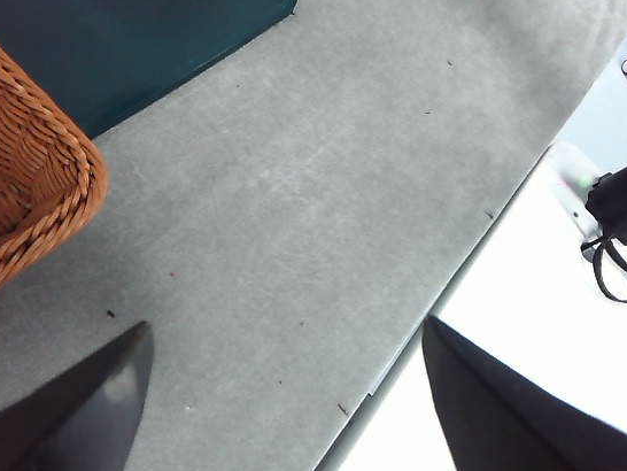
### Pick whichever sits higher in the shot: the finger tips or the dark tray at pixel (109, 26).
the dark tray at pixel (109, 26)

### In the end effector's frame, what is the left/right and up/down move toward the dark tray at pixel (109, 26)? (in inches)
left by 5.2 inches, up by 2.4 inches

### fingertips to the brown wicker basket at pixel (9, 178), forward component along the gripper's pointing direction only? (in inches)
7.4 inches

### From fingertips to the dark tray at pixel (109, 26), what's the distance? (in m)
0.335 metres

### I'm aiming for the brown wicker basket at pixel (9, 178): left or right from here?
left

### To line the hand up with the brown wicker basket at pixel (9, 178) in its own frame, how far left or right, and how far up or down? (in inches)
left by 6.5 inches, down by 0.8 inches

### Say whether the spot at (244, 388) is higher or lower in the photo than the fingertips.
lower

